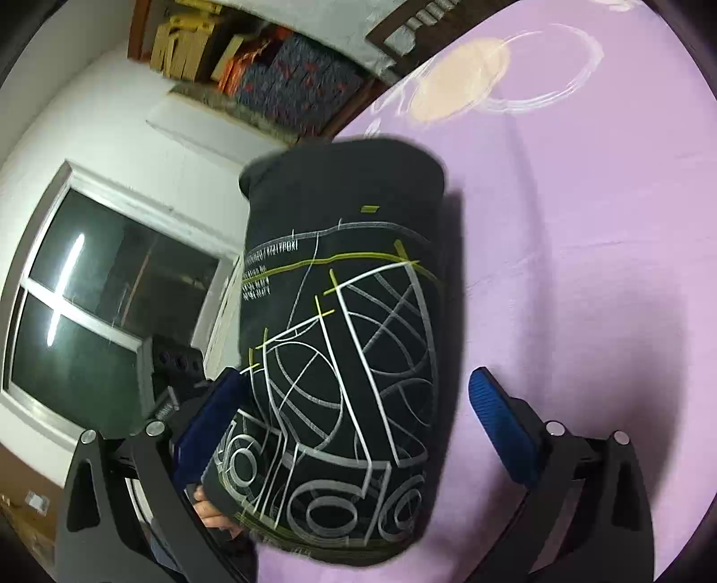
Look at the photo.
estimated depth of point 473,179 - 0.186 m
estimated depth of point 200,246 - 1.146 m
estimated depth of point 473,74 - 0.218 m
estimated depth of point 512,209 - 0.149 m
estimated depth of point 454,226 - 0.188 m
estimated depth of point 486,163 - 0.180 m
